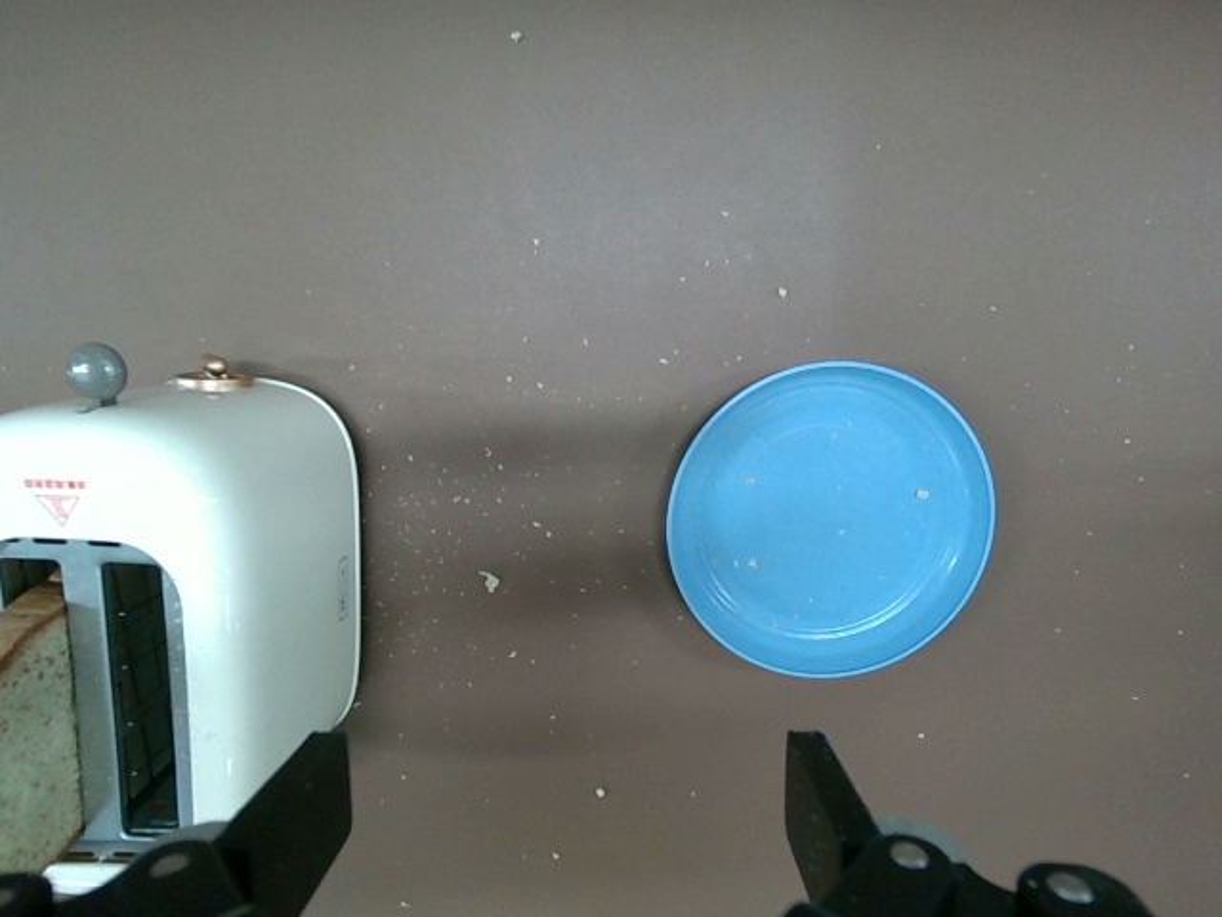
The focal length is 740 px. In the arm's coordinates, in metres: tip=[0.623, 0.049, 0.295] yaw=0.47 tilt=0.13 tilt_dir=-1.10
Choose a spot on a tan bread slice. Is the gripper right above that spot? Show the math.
Tan bread slice: pixel (41, 759)
Spot straight below the gripper: (600, 460)
Gap right in the picture ≈ -0.225 m
Gap up in the picture ≈ -0.082 m
Picture right, in the arm's axes = (cos(yaw), sin(yaw)) = (cos(0.47), sin(0.47)) = (0.892, 0.453)
Picture up, in the arm's axes = (-sin(yaw), cos(yaw)) = (-0.453, 0.892)
Move = gap right × picture right + gap up × picture up = -0.225 × (0.892, 0.453) + (-0.082) × (-0.453, 0.892) = (-0.164, -0.175) m
Target = tip + move = (0.623, 0.049) + (-0.164, -0.175) = (0.459, -0.126) m
Length of the move = √((-0.164)² + (-0.175)²) = 0.240 m
Lined up (within 0.02 m)? 0.240 ≥ 0.02, so no
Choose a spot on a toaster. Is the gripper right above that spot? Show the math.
Toaster: pixel (188, 507)
Spot straight below the gripper: (600, 460)
Gap right in the picture ≈ -0.164 m
Gap up in the picture ≈ 0.017 m (measured parallel to the ground, though from here the point appears below the landing spot)
Picture right, in the arm's axes = (cos(yaw), sin(yaw)) = (cos(0.47), sin(0.47)) = (0.892, 0.453)
Picture up, in the arm's axes = (-sin(yaw), cos(yaw)) = (-0.453, 0.892)
Move = gap right × picture right + gap up × picture up = -0.164 × (0.892, 0.453) + 0.017 × (-0.453, 0.892) = (-0.154, -0.059) m
Target = tip + move = (0.623, 0.049) + (-0.154, -0.059) = (0.469, -0.010) m
Length of the move = √((-0.154)² + (-0.059)²) = 0.165 m
Lined up (within 0.02 m)? 0.165 ≥ 0.02, so no
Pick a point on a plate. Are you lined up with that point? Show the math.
Plate: pixel (833, 511)
Spot straight below the gripper: (600, 460)
Gap right in the picture ≈ 0.145 m
Gap up in the picture ≈ -0.034 m
Picture right, in the arm's axes = (cos(yaw), sin(yaw)) = (cos(0.47), sin(0.47)) = (0.892, 0.453)
Picture up, in the arm's axes = (-sin(yaw), cos(yaw)) = (-0.453, 0.892)
Move = gap right × picture right + gap up × picture up = 0.145 × (0.892, 0.453) + (-0.034) × (-0.453, 0.892) = (0.145, 0.035) m
Target = tip + move = (0.623, 0.049) + (0.145, 0.035) = (0.768, 0.084) m
Length of the move = √(0.145² + 0.035²) = 0.149 m
Lined up (within 0.02 m)? 0.149 ≥ 0.02, so no
